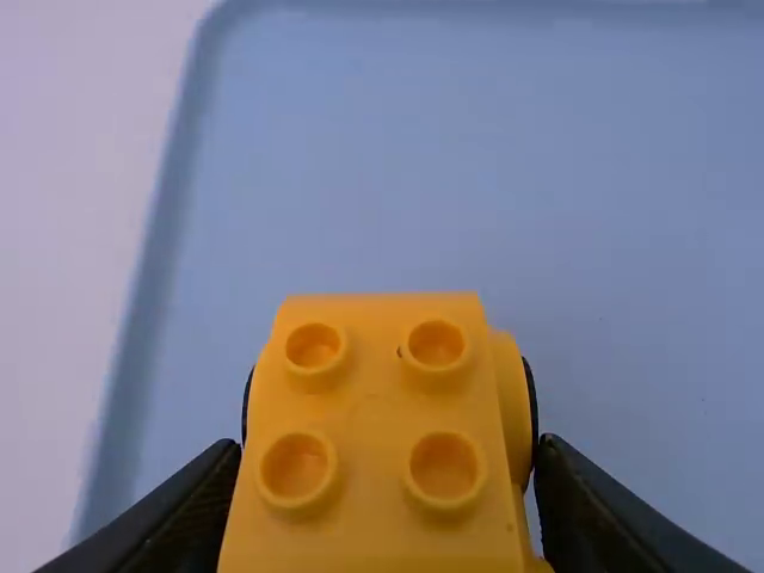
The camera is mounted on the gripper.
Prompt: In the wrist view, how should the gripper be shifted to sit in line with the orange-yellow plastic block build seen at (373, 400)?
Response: 0.002 meters to the left and 0.025 meters up.

